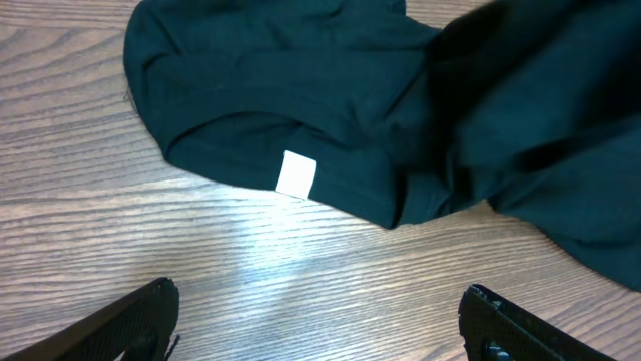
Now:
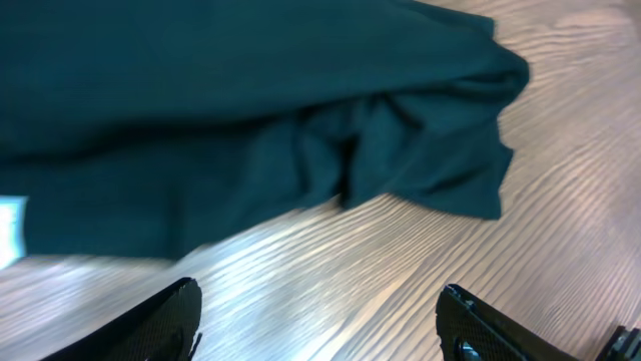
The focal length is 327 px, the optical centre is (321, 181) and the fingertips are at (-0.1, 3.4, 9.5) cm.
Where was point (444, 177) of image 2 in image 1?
[602, 239]
